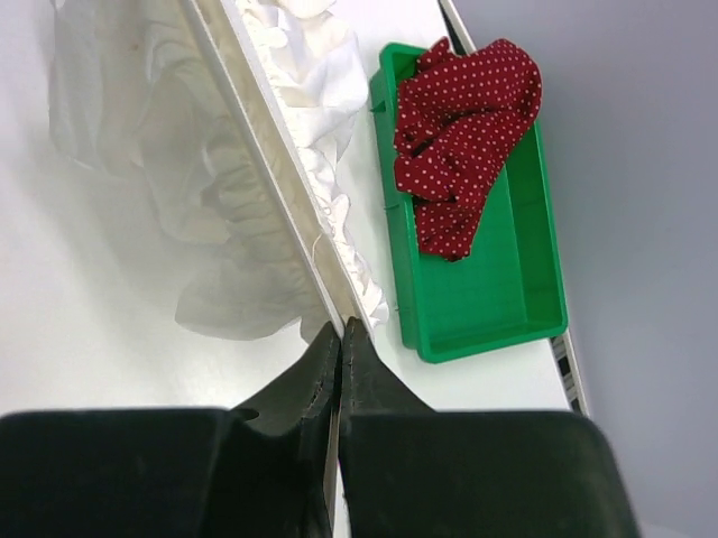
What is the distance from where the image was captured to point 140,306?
0.414 meters

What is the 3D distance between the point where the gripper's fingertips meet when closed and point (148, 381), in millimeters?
335

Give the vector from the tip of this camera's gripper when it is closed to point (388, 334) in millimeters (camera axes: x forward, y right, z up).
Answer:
(393, 39, -57)

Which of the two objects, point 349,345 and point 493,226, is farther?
point 493,226

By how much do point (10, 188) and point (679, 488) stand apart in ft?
2.795

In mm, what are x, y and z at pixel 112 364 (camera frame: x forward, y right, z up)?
(398, -225, -84)

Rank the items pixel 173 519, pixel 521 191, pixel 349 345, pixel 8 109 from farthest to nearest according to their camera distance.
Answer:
pixel 521 191
pixel 8 109
pixel 349 345
pixel 173 519

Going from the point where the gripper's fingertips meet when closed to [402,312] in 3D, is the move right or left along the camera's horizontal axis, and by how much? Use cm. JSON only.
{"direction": "right", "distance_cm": 5.5}

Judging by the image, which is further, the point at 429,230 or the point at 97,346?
the point at 429,230

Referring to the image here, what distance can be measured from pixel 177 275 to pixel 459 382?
37.3cm

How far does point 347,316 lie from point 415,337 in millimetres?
377

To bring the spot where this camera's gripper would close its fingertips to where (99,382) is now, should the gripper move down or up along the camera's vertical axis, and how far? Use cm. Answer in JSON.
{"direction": "down", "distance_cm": 8.0}

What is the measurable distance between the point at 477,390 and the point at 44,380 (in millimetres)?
487

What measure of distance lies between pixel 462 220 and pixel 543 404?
0.311m

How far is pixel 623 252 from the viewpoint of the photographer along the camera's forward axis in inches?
22.31

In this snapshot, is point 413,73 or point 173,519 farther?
point 413,73

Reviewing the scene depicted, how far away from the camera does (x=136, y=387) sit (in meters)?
0.406

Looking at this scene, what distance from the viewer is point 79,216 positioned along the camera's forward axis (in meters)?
0.397

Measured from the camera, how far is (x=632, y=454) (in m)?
0.650

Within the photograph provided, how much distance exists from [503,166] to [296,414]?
0.641 meters

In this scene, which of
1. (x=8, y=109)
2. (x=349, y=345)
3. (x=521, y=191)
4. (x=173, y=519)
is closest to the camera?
(x=173, y=519)

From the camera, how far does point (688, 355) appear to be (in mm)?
536

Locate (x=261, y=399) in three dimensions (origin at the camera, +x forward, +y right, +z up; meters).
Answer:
(0.083, -0.019, -0.024)

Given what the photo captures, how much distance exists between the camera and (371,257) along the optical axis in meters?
0.542

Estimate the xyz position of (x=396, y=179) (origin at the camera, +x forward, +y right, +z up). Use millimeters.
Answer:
(491, 39, 102)

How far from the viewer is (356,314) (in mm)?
146

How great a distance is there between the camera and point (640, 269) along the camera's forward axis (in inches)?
21.84
